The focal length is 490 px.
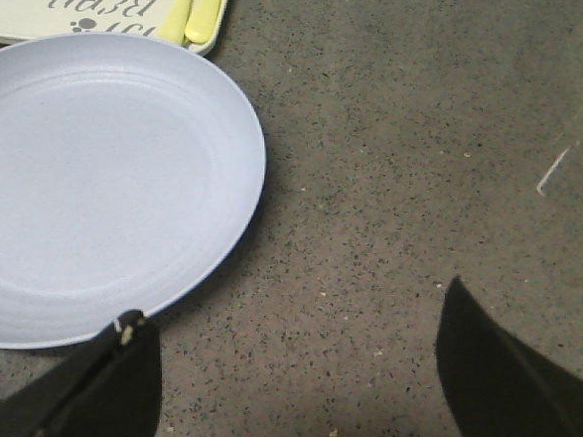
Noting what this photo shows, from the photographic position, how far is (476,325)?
0.323ft

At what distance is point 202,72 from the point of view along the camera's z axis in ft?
1.088

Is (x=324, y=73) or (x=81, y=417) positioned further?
(x=324, y=73)

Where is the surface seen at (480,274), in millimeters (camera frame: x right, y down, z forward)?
(112, 33, 294)

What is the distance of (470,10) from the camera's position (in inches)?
16.90

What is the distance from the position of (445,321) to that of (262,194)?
21.6cm

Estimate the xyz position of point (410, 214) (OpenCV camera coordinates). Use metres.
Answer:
(0.076, -0.003, 0.313)

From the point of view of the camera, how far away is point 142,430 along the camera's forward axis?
10.5 centimetres

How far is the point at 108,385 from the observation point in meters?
0.089

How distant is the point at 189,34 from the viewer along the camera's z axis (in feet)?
1.246

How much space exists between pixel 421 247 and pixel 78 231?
207 millimetres

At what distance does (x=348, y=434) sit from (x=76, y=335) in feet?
0.456

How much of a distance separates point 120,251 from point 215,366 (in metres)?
0.089

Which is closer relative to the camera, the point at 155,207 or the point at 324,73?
the point at 155,207

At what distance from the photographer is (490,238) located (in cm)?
30.8

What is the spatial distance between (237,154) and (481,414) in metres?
0.241

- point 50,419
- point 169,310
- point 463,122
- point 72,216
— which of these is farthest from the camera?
point 463,122

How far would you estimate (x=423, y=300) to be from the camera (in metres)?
0.283

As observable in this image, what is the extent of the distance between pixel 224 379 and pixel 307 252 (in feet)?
0.284

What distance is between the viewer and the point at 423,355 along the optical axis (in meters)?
0.266

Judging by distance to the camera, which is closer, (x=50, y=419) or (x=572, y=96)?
(x=50, y=419)

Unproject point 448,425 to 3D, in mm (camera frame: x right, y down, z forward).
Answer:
(78, 103, 249)

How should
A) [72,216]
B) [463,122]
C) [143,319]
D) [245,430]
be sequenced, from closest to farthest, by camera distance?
[143,319], [245,430], [72,216], [463,122]
